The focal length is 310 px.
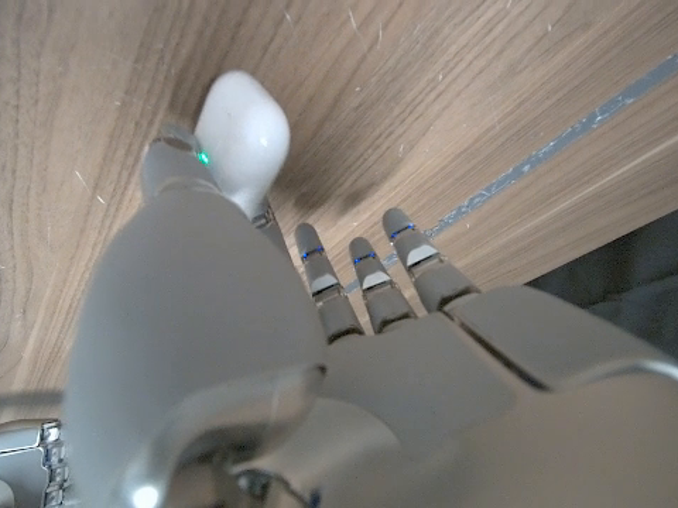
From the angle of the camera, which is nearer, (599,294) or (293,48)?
(293,48)

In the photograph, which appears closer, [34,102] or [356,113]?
[34,102]

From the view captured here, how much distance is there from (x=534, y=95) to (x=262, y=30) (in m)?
0.16

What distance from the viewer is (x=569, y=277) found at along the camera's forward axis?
47.0cm

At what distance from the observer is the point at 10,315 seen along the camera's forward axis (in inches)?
8.28

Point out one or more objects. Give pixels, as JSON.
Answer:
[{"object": "case", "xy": [243, 126]}]

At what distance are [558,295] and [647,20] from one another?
351mm

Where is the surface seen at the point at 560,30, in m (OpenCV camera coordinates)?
(0.106, -0.101, 0.177)

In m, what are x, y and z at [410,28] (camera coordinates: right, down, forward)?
(0.030, -0.092, 0.149)

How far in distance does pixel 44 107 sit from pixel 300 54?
0.369 ft

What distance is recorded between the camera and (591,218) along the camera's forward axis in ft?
1.20

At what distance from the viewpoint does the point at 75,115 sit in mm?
124

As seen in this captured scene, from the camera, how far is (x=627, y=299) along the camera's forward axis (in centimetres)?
43.7

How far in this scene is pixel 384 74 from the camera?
0.16m

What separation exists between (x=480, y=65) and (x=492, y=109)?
33mm

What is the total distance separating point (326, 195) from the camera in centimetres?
21.6

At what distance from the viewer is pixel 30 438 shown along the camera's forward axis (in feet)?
0.96

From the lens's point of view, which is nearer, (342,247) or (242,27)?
(242,27)
